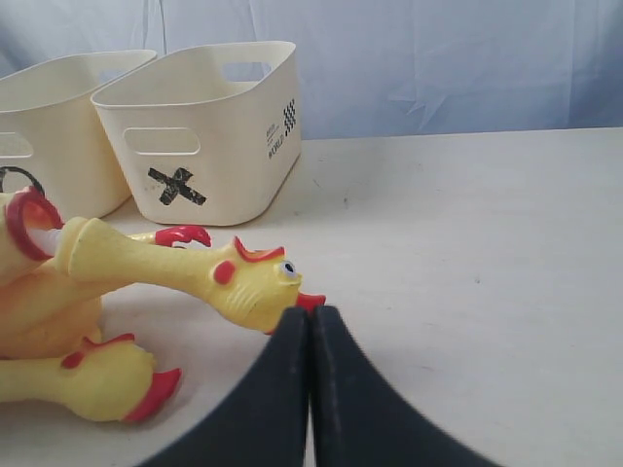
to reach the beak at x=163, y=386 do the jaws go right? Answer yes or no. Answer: no
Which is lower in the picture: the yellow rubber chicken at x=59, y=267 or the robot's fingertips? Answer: The robot's fingertips are lower in the picture.
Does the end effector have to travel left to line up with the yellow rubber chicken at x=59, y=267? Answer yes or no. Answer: yes
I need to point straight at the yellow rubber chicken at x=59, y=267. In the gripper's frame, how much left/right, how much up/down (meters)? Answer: The gripper should go 0.150 m to the left and 0.062 m down.
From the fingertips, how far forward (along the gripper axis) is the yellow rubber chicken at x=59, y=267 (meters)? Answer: 0.165 m from the fingertips.
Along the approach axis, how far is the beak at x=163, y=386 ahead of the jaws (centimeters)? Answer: 16.9 cm from the fingertips.
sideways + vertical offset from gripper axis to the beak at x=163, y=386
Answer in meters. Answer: The alignment correction needed for the beak at x=163, y=386 in the tool frame is 0.099 m to the left and 0.156 m down.
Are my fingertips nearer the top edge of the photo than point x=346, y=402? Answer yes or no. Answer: Yes.
